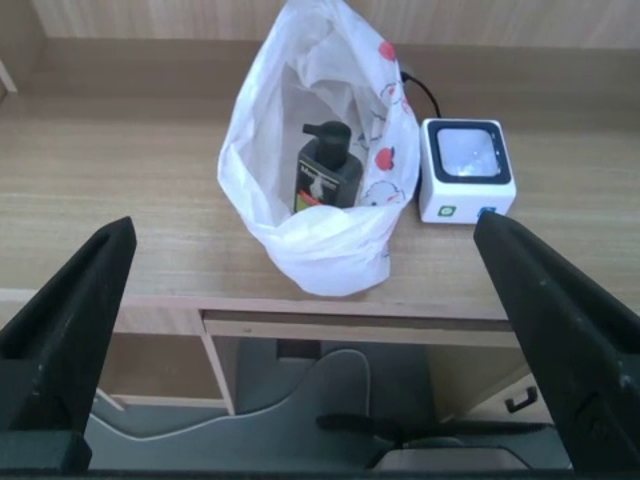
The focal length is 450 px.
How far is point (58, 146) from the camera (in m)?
0.585
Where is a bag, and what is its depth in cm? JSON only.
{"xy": [323, 74], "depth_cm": 59.4}
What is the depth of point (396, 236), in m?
0.503
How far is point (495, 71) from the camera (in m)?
0.668
